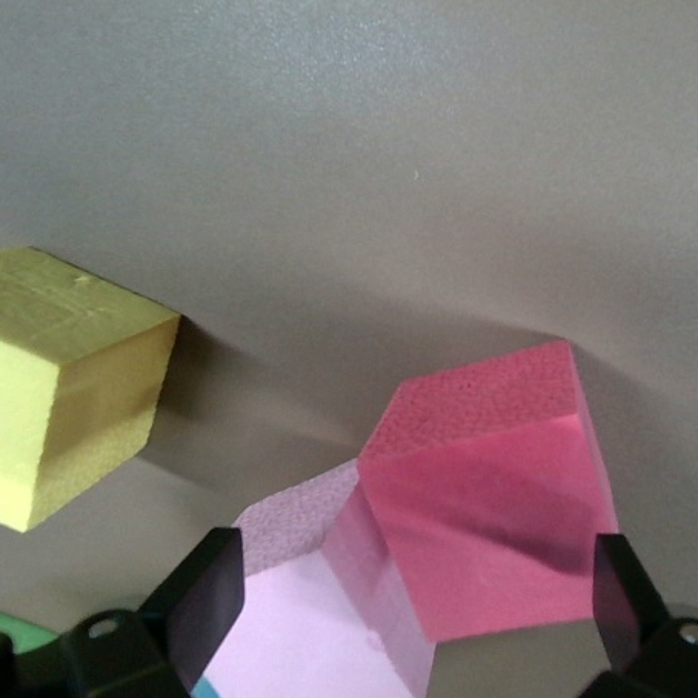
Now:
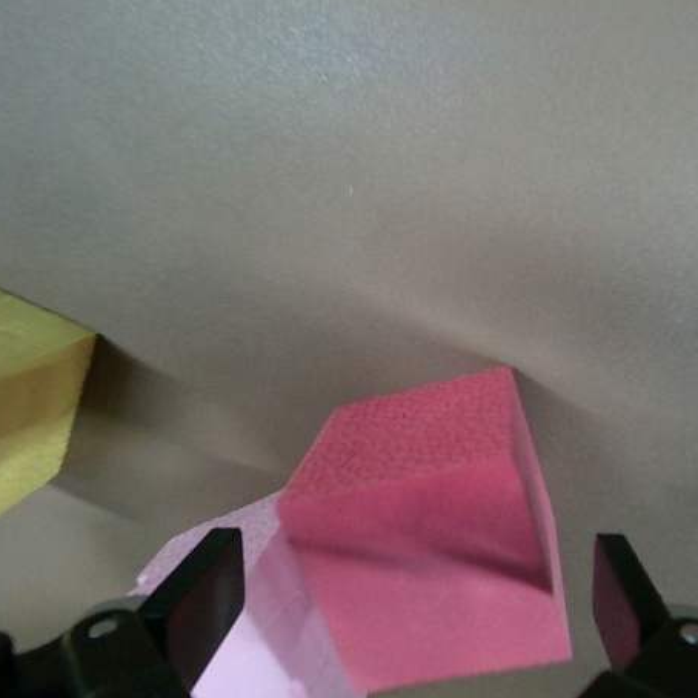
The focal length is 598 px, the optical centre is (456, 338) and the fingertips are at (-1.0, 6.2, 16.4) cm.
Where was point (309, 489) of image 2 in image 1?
[387, 449]
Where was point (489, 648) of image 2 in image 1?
[554, 600]
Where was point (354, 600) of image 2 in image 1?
[428, 553]
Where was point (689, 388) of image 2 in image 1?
out of view
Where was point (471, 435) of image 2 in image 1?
[536, 399]
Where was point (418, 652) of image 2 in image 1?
[487, 604]
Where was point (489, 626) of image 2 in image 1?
[554, 579]
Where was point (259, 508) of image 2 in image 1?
[330, 476]
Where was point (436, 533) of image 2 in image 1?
[506, 488]
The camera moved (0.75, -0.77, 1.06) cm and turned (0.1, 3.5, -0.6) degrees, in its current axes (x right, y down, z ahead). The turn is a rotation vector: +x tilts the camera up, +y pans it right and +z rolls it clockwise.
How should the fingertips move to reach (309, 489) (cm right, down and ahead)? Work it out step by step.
In image 1: (387, 449)
Lens distortion: small
Corrected for the turn = (387, 449) rotated by (-0.1, -3.5, 0.6) degrees = (348, 450)
Shift in x = 348 − 309 = 39 px
Pixels from centre = 348 − 456 = -108 px
Depth = (focal length × move right − pixels from centre × move ahead) ÷ shift = (598 × 0.75 − (-108) × 1.06) ÷ 39 = (448.5 − (-114.48)) ÷ 39 = 562.98 ÷ 39 = 14.4 cm
Right of the camera = (x − centre x) × depth ÷ focal length = (309 − 456) × 14.4 ÷ 598 = -3.5 cm
Down from the camera = (y − centre y) × depth ÷ focal length = (489 − 338) × 14.4 ÷ 598 = 3.6 cm
Offset = (right, down, depth) − fingertips = (-3.5, 3.6, 14.4) − (-1.0, 6.2, 16.4) = (-2.5, -2.6, -2.0) cm
Would the fingertips close on that exact spot? no
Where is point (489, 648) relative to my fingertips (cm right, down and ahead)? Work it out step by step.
In image 1: (554, 600)
Lens distortion: small
Corrected for the turn = (554, 600) rotated by (-0.1, -3.5, 0.6) degrees = (514, 600)
Shift in y = 600 − 648 = -48 px
Pixels from centre = 600 − 338 = 262 px
Depth = (focal length × move down − pixels from centre × move ahead) ÷ shift = (598 × (-0.77) − 262 × 1.06) ÷ (-48) = (-460.46 − 277.72) ÷ (-48) = -738.18 ÷ (-48) = 15.4 cm
Right of the camera = (x − centre x) × depth ÷ focal length = (489 − 456) × 15.4 ÷ 598 = 0.8 cm
Down from the camera = (y − centre y) × depth ÷ focal length = (648 − 338) × 15.4 ÷ 598 = 8.0 cm
Offset = (right, down, depth) − fingertips = (0.8, 8.0, 15.4) − (-1.0, 6.2, 16.4) = (1.8, 1.8, -1.0) cm
Would the fingertips close on that exact spot? maybe
